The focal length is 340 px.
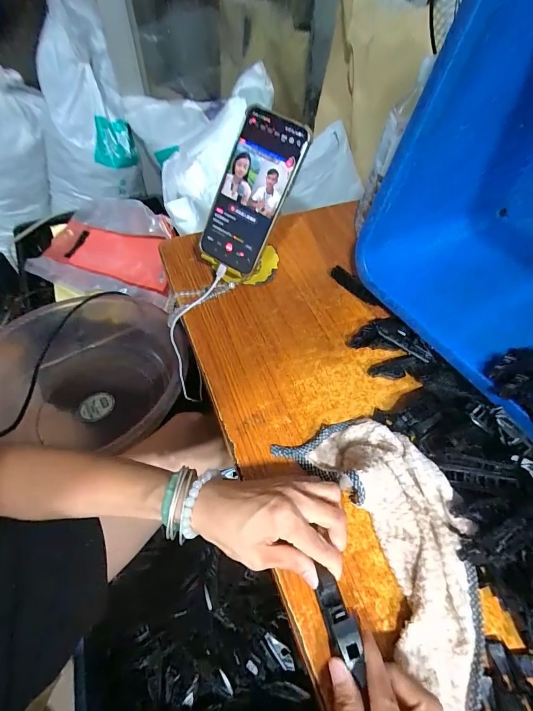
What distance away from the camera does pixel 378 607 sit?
0.884 ft

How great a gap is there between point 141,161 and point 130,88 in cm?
32.9

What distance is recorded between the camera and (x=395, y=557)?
0.281 m

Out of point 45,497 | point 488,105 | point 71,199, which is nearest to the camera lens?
point 45,497

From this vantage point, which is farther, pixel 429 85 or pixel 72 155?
pixel 72 155

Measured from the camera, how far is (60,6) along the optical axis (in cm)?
83.5

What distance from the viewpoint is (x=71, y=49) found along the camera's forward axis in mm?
874

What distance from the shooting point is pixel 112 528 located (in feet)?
1.384

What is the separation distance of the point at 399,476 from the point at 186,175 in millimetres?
729

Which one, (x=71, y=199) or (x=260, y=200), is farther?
(x=71, y=199)

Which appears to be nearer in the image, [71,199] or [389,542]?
[389,542]

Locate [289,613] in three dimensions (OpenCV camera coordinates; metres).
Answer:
(0.018, 0.203, 0.265)

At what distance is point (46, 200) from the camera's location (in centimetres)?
105.6

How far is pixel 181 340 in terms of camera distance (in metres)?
0.552

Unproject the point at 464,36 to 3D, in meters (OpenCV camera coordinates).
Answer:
(0.151, -0.243, 0.256)

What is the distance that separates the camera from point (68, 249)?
883 millimetres

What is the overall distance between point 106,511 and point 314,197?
688mm

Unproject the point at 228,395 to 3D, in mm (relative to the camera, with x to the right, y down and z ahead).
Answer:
(-42, 44, 368)

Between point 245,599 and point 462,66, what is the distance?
2.302ft

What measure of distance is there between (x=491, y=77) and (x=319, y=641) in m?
0.499

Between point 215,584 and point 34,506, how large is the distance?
35.7cm

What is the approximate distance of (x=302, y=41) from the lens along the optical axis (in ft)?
3.411

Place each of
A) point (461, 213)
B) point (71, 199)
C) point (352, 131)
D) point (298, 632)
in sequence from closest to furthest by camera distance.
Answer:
point (298, 632) → point (461, 213) → point (352, 131) → point (71, 199)
